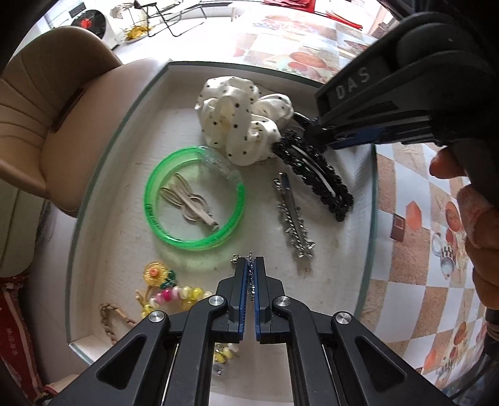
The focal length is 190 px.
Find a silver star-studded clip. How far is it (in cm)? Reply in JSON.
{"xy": [295, 229], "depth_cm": 13.5}
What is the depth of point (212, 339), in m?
0.060
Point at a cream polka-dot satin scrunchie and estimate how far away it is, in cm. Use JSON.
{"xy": [241, 119], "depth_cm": 10.6}
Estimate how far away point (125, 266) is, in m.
0.127
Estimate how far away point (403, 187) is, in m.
0.158
